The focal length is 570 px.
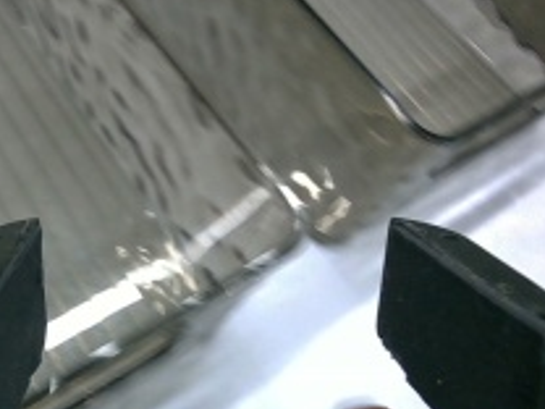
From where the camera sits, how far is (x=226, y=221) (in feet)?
0.737

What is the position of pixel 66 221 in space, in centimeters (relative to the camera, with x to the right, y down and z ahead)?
(-7.6, 0.6, 20.1)

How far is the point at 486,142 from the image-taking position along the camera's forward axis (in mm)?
242

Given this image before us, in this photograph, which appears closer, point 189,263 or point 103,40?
point 189,263

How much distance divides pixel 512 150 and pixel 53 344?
0.228 metres

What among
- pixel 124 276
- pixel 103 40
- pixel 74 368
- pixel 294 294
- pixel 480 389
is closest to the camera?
pixel 480 389

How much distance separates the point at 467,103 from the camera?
11.80 inches

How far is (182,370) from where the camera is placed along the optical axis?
19.1 centimetres

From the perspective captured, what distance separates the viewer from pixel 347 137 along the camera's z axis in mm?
193

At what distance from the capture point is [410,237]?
97mm

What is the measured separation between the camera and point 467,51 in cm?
31.8

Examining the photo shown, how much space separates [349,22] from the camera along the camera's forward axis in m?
0.303

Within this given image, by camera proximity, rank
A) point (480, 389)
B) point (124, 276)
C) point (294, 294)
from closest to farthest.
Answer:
point (480, 389)
point (124, 276)
point (294, 294)

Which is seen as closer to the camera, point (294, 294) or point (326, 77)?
point (326, 77)

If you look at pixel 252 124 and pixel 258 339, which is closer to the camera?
pixel 258 339

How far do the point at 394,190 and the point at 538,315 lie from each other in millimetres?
127

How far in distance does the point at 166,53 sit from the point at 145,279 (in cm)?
11.0

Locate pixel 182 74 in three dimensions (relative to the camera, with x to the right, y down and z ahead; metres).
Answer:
(-0.041, -0.058, 0.251)

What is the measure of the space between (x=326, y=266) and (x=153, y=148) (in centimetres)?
8.3

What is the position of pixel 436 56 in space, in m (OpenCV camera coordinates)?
(0.081, -0.075, 0.309)

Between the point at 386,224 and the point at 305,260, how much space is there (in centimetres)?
4.3

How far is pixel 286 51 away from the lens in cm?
19.7
